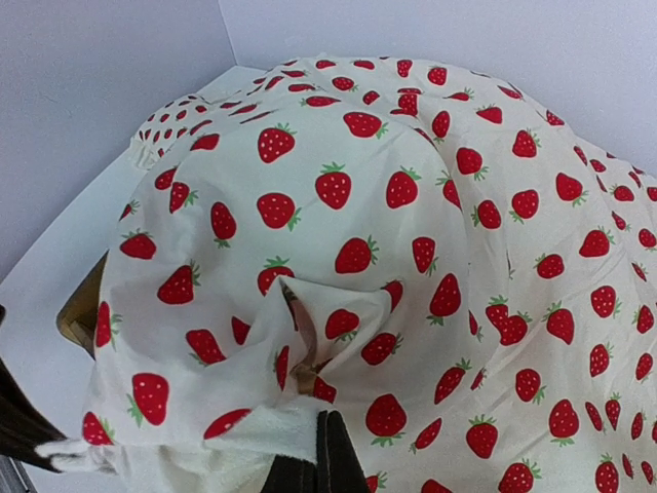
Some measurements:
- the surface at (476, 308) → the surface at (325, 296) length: 9.1 centimeters
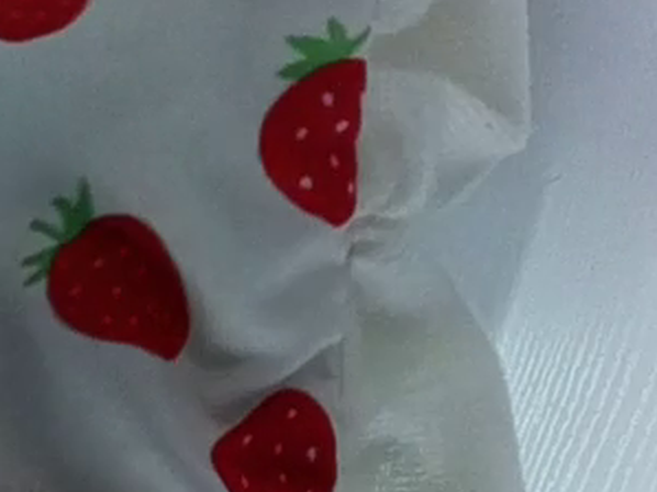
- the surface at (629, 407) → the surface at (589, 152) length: 6.7 centimeters
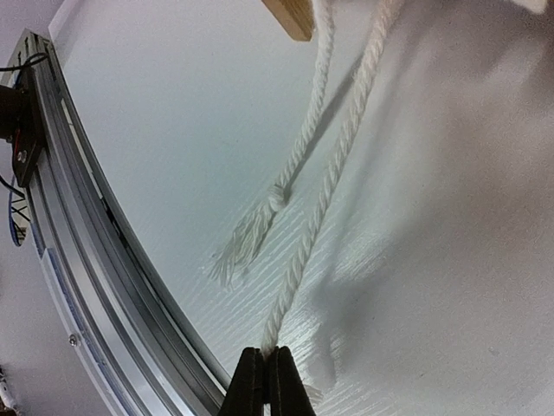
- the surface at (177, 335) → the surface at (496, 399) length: 16.7 centimeters
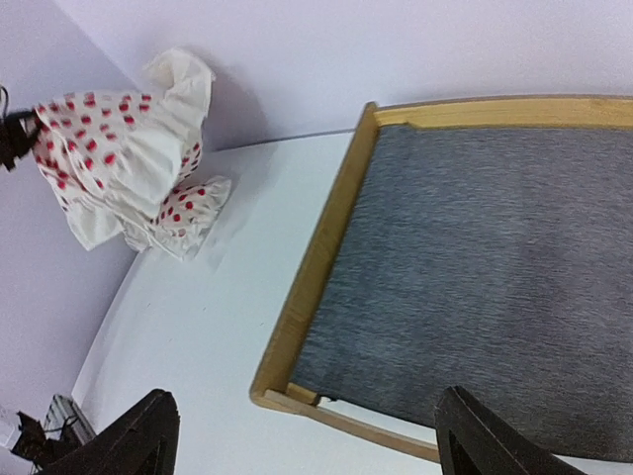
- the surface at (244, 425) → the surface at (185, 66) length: 57.9 centimeters
